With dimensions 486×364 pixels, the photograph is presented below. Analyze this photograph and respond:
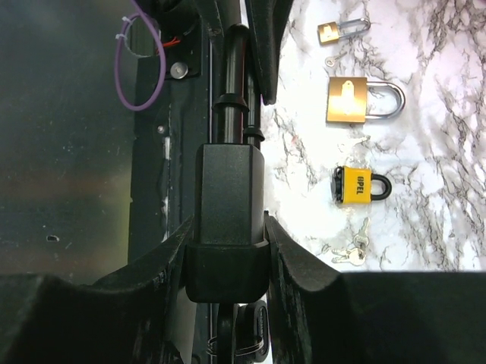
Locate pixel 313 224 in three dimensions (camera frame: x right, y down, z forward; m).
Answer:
(0.091, 0.055, 0.395)

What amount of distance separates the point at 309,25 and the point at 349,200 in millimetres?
279

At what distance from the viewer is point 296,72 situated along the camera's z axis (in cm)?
44.3

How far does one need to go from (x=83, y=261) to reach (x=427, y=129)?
1.725ft

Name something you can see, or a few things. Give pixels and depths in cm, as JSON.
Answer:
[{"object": "black padlock", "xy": [228, 190], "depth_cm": 9.0}, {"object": "small brass padlock", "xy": [328, 32], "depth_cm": 43.6}, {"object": "yellow padlock", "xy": [356, 186], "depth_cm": 36.6}, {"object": "larger brass padlock", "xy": [350, 101], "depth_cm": 40.2}]

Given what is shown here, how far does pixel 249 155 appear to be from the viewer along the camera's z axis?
90 millimetres

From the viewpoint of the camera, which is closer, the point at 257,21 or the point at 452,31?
the point at 257,21

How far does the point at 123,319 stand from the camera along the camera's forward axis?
53 mm

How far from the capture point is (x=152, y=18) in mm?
446

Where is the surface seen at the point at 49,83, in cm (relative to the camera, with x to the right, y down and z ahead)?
(-35.7, -18.2, 53.6)

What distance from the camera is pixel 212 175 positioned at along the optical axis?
0.296 ft

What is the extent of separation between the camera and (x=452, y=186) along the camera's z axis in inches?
14.56

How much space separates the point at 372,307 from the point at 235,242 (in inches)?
2.28

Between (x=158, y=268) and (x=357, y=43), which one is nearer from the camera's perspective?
(x=158, y=268)

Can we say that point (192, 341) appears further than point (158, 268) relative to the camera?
Yes

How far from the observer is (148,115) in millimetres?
477

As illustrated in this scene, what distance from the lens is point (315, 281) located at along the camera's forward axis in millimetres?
69
